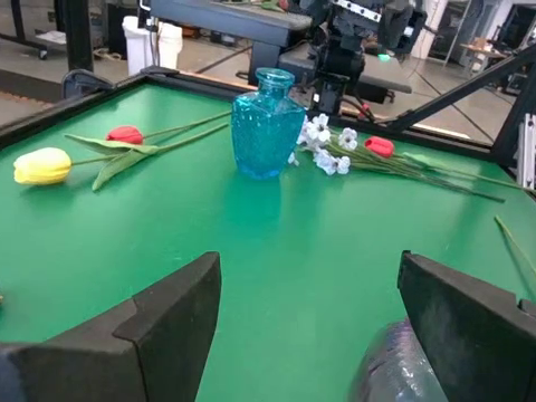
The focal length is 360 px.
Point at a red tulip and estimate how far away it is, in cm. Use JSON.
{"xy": [126, 133], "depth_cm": 44.1}
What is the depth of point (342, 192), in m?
0.471
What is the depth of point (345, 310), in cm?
29.2
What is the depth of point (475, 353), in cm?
7.4
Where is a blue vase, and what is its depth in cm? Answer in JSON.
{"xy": [268, 115], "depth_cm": 40.8}
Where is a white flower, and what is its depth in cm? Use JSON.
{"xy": [347, 137], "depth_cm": 55.4}
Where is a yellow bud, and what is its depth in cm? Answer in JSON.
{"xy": [41, 166], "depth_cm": 34.2}
